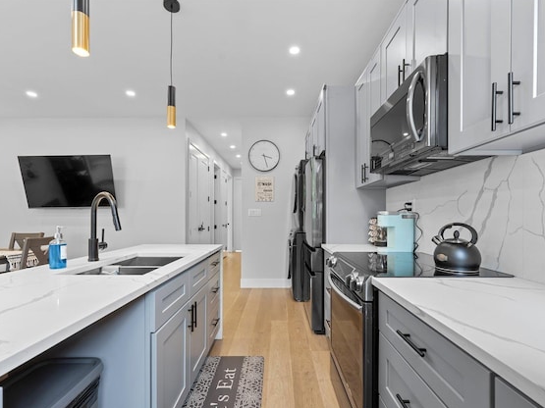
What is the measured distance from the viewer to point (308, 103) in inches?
155

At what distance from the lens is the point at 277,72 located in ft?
10.1

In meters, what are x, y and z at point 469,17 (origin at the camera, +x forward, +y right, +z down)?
(1.07, 0.74, -0.70)

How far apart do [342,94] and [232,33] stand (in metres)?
1.10

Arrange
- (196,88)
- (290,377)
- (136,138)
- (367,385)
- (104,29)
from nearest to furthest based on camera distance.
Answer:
(367,385)
(290,377)
(104,29)
(196,88)
(136,138)

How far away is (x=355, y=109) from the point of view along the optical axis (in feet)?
8.53

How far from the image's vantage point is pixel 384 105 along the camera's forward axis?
1669 mm

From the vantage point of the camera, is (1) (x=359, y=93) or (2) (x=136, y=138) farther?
(2) (x=136, y=138)

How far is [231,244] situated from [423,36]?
7666mm

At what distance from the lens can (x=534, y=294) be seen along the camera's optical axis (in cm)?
95

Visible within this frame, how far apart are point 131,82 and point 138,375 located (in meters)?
3.30

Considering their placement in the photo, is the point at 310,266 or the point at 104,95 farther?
the point at 104,95

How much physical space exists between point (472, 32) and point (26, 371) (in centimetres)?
206

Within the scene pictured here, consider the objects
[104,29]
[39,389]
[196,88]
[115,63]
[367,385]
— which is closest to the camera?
[39,389]

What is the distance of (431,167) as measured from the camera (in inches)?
65.7

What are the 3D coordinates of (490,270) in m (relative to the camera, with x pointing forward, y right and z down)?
(1.35, 1.03, 0.31)

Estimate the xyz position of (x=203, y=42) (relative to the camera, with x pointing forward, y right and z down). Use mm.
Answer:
(2556, -622, -1458)

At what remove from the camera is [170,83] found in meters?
3.31

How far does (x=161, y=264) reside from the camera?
2.00m

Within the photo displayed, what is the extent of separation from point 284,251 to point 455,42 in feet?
12.0

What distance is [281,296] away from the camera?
3996 mm

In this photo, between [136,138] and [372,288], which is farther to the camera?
[136,138]

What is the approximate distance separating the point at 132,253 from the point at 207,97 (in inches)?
96.6
